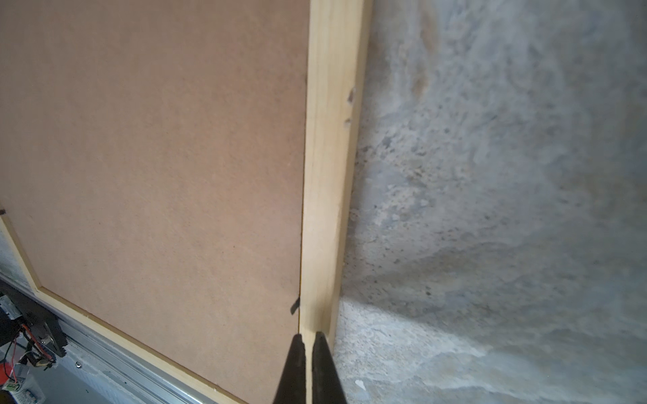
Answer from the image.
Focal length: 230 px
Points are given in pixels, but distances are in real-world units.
**Question:** Please give distance of point column 444, row 43 from point column 108, row 127. Round it.
**Answer:** 16 centimetres.

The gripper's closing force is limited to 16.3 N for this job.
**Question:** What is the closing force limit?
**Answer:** 16.3 N

**Question:** What's the z-distance of point column 108, row 127 from the camera? Round it.
**Answer:** 12 centimetres.

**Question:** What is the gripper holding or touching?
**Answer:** The dark gripper fingers are at the end of a pale wooden strip and appear to be closed around it or touching it.

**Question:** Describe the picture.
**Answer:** A dark two-fingered gripper is over a pale wooden strip along the edge of a plain brown board, with a rough grey surface to the right and some wires and metal parts at the lower left.

**Question:** What's the length of the vector from the bar @ column 325, row 175 to point column 537, row 350? Round it.
**Answer:** 10 centimetres.

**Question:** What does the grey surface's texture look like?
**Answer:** It looks rough and mottled, with lighter and darker patches like worn concrete.

**Question:** Quick one: depth of point column 128, row 67? Round it.
**Answer:** 11 centimetres.

